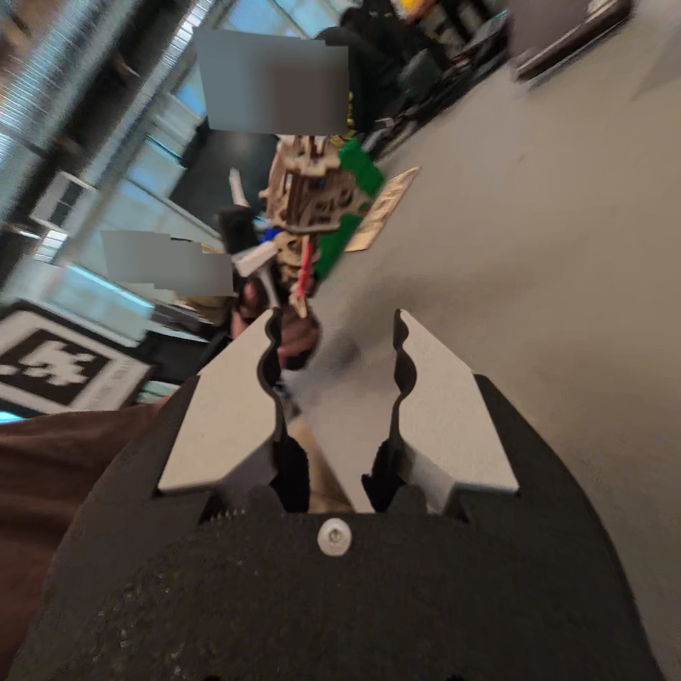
- How far into the scene is the flat wooden sheet seen at 387,206, counting from the camera?
- 19.9 inches
- How far into the scene is the red strip seen at 305,274, counting from the camera?
- 7.9 inches
- How far into the scene is point 604,407, counting from the camera?
- 4.9 inches
- How far into the scene is point 441,52, counting from the camera?
- 47.2 inches
- How far into the scene is point 653,388, counting from the camera?
- 4.5 inches
- How far into the scene is point 671,597, counting from the camera?
- 3.5 inches
- Could you tell me how far apart point 465,13 and the flat wooden sheet seen at 387,206 really are?
- 149.8 inches
